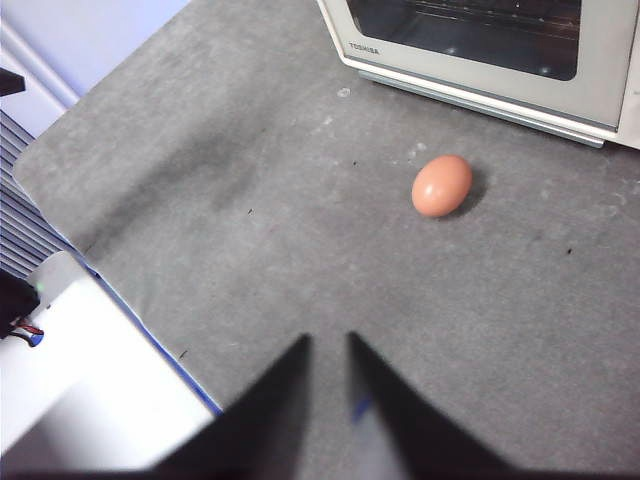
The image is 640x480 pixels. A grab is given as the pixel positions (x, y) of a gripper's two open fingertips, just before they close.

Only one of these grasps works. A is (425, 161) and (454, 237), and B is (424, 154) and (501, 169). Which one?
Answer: A

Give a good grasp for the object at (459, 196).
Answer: [[412, 228], [470, 161]]

